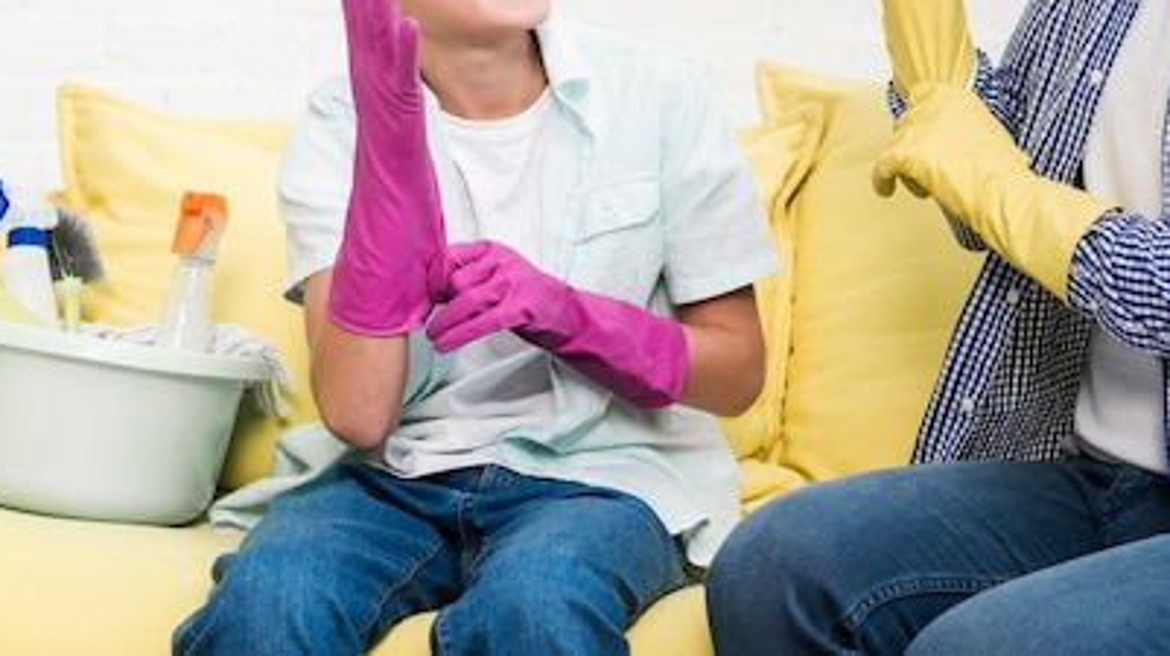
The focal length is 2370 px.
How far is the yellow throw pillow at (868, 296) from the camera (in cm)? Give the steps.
Edge pixels: (863, 84), (884, 467)
Physical span across the line of sight ≈ 36.8 cm
Span in the image = √((884 - 863)² + (467 - 84)²) = 384 px
Depth = focal length · physical span / span in the image = 2370 · 36.8 / 384 = 227.1 cm
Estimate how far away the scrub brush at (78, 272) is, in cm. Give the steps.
Edge pixels: (60, 205), (77, 331)
Physical span across the line of sight ≈ 12.2 cm
Span in the image = √((77 - 60)² + (331 - 205)²) = 127 px
Depth = focal length · physical span / span in the image = 2370 · 12.2 / 127 = 227.7 cm
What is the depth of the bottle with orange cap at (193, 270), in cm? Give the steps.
Edge pixels: (204, 191), (182, 350)
Physical span across the line of sight ≈ 14.7 cm
Span in the image = √((204 - 182)² + (350 - 191)²) = 161 px
Depth = focal length · physical span / span in the image = 2370 · 14.7 / 161 = 216.4 cm
